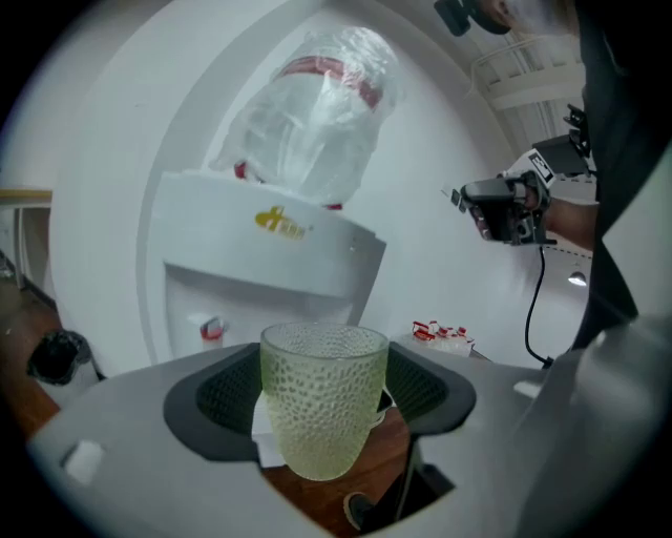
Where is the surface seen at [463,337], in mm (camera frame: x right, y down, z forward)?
(1097, 610, 1096)

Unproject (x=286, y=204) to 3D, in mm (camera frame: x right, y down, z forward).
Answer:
(-52, -65, 151)

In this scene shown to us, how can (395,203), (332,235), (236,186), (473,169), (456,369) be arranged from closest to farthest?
(456,369) → (236,186) → (332,235) → (395,203) → (473,169)

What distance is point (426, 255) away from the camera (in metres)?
0.888

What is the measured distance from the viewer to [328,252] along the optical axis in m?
0.186

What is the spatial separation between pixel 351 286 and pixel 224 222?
0.558ft

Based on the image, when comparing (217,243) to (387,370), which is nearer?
(387,370)

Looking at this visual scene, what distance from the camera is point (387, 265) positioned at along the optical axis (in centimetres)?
78.1

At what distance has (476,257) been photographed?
1.164 metres

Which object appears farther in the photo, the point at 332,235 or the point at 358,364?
the point at 332,235

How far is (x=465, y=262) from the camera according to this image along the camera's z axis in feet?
3.589

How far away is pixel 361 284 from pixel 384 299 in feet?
2.130

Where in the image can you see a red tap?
(212, 328)

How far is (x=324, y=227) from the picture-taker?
0.574ft

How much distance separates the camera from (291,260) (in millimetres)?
169

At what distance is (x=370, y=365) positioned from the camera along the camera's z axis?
0.236 feet

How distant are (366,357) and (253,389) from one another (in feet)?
0.218

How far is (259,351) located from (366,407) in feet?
0.232

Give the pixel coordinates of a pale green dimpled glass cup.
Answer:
[319,406]
